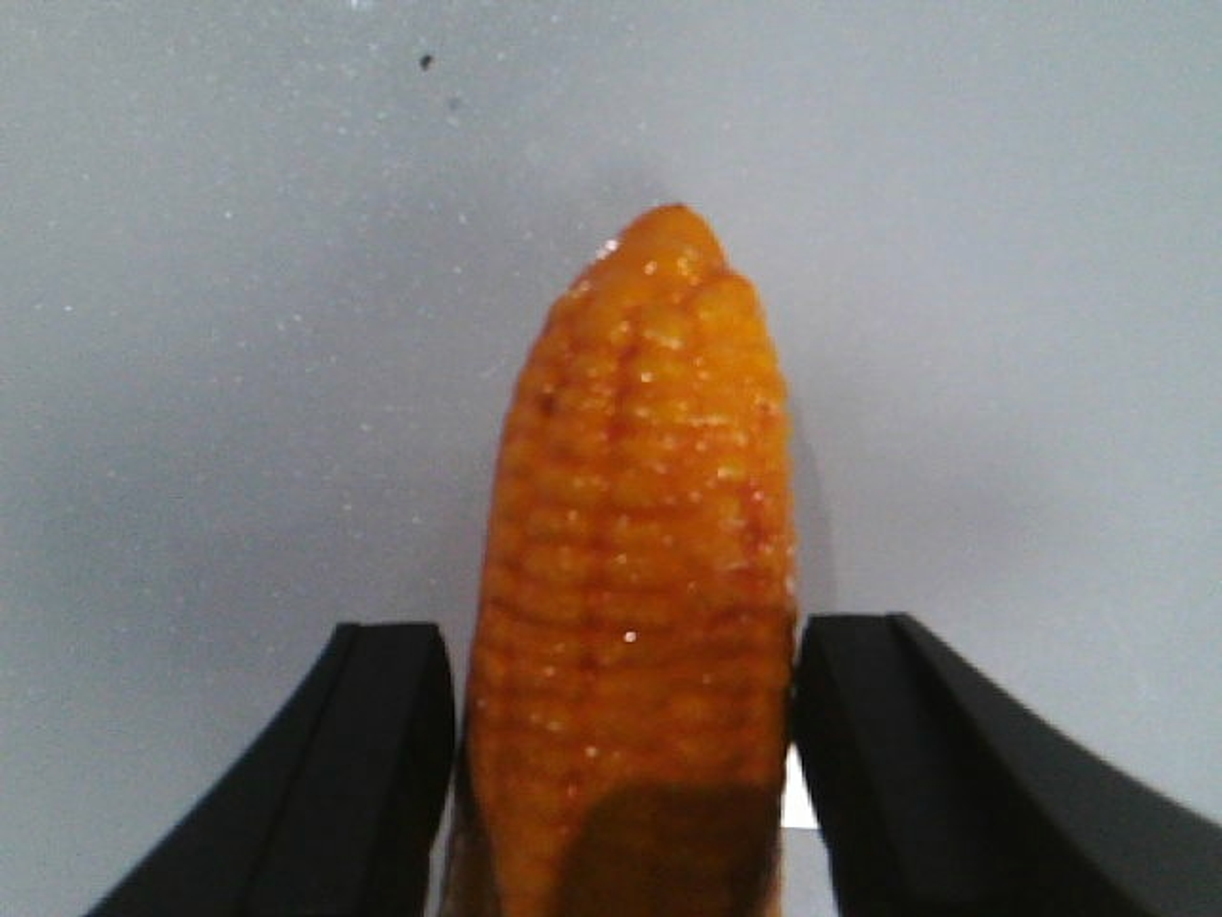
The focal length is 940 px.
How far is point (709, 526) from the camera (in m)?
0.102
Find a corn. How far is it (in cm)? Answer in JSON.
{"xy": [634, 648], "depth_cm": 10.0}
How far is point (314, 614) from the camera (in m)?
0.148
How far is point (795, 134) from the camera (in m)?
0.142
